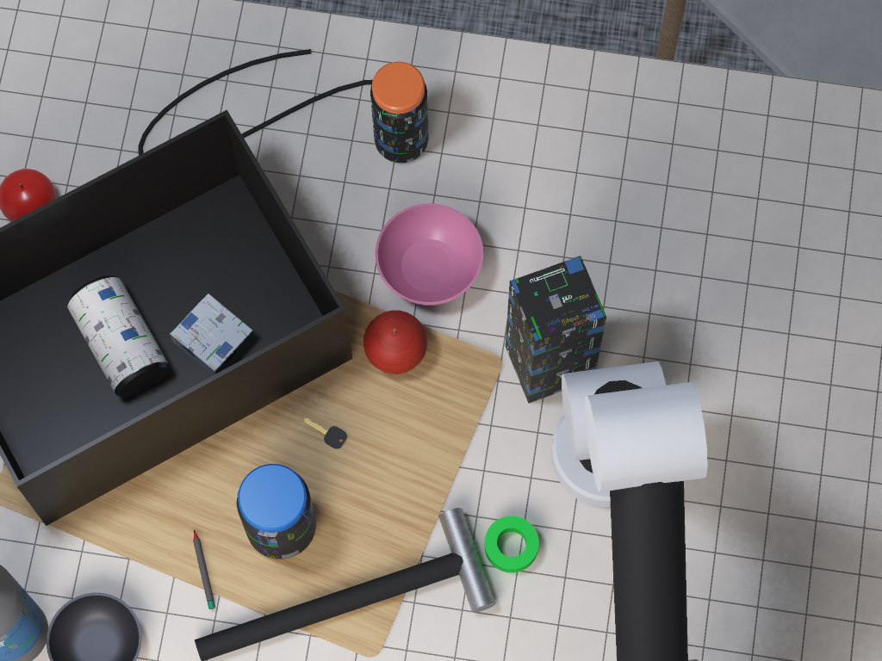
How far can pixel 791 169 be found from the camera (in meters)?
2.556

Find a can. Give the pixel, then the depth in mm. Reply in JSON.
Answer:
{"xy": [118, 336], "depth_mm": 2422}

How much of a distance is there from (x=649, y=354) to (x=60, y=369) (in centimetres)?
65.1

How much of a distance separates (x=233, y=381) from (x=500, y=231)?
38.2 centimetres

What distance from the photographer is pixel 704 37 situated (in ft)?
11.770

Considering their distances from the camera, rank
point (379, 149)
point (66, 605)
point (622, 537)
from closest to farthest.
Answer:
point (622, 537), point (66, 605), point (379, 149)

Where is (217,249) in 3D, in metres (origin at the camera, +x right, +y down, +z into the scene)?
(-0.251, -0.092, 2.523)

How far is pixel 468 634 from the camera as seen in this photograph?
2389mm

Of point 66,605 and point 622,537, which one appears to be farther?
point 66,605

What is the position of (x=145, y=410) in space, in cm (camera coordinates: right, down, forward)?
(-32.4, 8.8, 246.4)

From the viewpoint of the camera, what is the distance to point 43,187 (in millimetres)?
2498

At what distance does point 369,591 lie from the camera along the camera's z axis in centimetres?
237.9

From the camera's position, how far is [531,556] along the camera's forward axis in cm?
239.6

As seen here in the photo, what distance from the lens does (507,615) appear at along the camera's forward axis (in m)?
2.395

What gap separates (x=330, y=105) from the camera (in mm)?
2585

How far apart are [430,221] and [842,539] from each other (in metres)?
0.573

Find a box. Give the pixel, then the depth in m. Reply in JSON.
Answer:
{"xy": [213, 336], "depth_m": 2.456}

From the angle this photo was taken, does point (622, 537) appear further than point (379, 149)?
No

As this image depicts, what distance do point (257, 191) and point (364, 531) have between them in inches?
15.49
